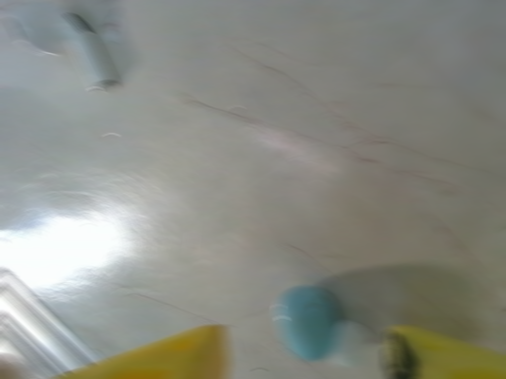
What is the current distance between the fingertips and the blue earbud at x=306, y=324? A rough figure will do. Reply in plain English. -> Measured from the fingertips, the blue earbud at x=306, y=324 is 1 centimeter away.
